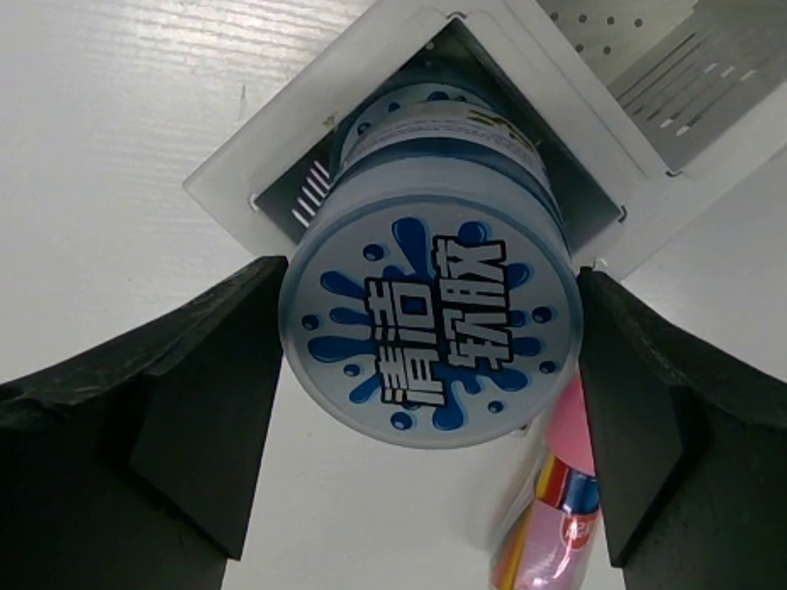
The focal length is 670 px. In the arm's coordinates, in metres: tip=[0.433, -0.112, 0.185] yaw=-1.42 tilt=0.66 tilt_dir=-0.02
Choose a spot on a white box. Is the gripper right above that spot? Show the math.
White box: pixel (360, 63)
Going straight down, the gripper lands at: (430, 278)
Offset right in the image ≈ -0.015 m
Offset up in the image ≈ 0.047 m
Image right, in the arm's axes = (cos(yaw), sin(yaw)) = (cos(-1.42), sin(-1.42)) = (0.150, -0.989)
Image up, in the arm's axes = (-sin(yaw), cos(yaw)) = (0.989, 0.150)
Move = offset right × image right + offset up × image up = -0.015 × (0.150, -0.989) + 0.047 × (0.989, 0.150) = (0.044, 0.022) m
Target = tip + move = (0.433, -0.112) + (0.044, 0.022) = (0.477, -0.090) m
Length of the move = √(0.044² + 0.022²) = 0.049 m
Lined up (within 0.02 m)? 0.049 ≥ 0.02, so no
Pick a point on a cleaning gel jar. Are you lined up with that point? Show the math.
Cleaning gel jar: pixel (429, 331)
Going straight down, the gripper lands at: (430, 278)
Offset right in the image ≈ -0.002 m
Offset up in the image ≈ -0.003 m
Image right, in the arm's axes = (cos(yaw), sin(yaw)) = (cos(-1.42), sin(-1.42)) = (0.150, -0.989)
Image up, in the arm's axes = (-sin(yaw), cos(yaw)) = (0.989, 0.150)
Move = offset right × image right + offset up × image up = -0.002 × (0.150, -0.989) + (-0.003) × (0.989, 0.150) = (-0.003, 0.002) m
Target = tip + move = (0.433, -0.112) + (-0.003, 0.002) = (0.430, -0.110) m
Length of the move = √((-0.003)² + 0.002²) = 0.004 m
Lined up (within 0.02 m)? 0.004 < 0.02, so yes
